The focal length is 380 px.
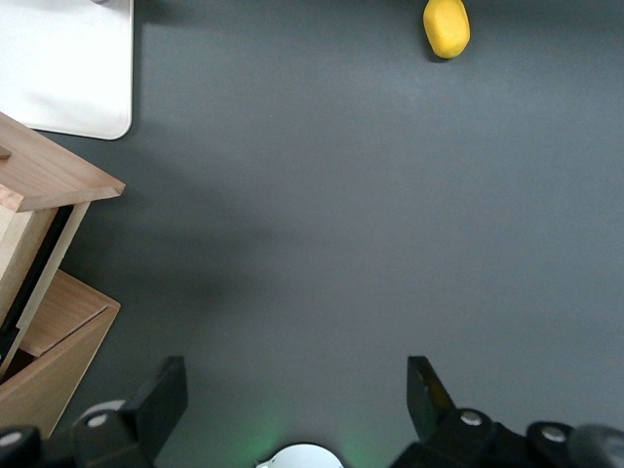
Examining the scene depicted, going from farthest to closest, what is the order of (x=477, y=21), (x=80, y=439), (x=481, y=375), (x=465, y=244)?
(x=481, y=375) > (x=465, y=244) > (x=477, y=21) > (x=80, y=439)

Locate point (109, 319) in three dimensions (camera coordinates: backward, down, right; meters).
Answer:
(-0.618, 0.141, -0.343)

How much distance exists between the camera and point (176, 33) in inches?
20.70

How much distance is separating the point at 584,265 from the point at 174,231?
0.672m

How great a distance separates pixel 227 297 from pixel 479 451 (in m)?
0.578

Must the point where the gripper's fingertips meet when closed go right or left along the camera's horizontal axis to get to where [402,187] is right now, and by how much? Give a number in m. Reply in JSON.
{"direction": "right", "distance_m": 0.142}

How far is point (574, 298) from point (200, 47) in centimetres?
71.5

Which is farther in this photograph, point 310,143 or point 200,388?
point 200,388

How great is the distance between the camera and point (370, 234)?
0.600 metres

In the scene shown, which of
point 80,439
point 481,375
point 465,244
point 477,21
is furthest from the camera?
point 481,375

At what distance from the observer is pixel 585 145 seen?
56.4 cm

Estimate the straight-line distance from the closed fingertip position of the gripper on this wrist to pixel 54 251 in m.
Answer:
0.340

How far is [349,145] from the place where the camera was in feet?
1.855

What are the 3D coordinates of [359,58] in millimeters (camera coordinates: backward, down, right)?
(-535, -251, 61)

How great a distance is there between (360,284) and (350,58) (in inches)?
13.63

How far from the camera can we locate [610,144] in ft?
1.850

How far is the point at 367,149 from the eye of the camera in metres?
0.567

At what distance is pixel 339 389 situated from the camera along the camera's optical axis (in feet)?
2.206

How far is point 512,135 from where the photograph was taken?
1.840ft

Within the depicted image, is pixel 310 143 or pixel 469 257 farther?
pixel 469 257

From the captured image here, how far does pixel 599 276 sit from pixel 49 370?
829mm

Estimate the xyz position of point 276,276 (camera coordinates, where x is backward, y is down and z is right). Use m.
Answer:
(-0.618, 0.069, -0.066)

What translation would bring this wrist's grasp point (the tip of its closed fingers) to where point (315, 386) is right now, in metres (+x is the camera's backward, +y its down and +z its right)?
(-0.517, 0.220, 0.008)

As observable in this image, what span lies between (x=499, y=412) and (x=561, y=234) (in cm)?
34.5

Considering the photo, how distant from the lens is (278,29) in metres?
0.525

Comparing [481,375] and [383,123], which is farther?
[481,375]

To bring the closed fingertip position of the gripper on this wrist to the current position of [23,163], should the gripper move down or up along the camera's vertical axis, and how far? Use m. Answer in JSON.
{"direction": "up", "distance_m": 0.116}
